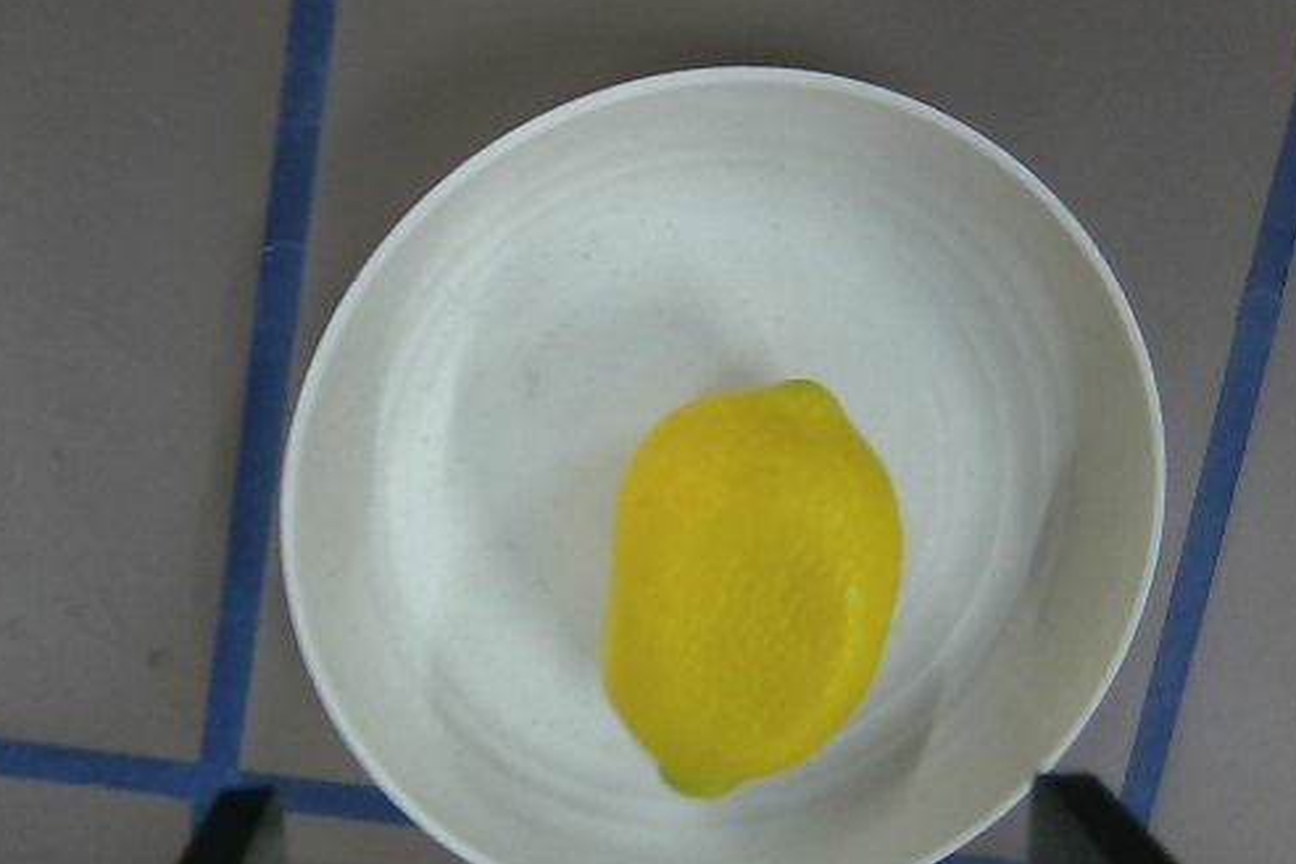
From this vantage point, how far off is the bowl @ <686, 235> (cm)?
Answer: Estimated at 28.1cm.
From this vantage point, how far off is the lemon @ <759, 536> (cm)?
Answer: Estimated at 23.7cm.
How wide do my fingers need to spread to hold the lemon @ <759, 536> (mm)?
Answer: It's about 55mm across.
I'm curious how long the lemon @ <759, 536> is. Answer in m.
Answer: close to 0.082m
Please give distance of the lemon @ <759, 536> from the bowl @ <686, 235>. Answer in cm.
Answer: About 7.7cm, straight-line.
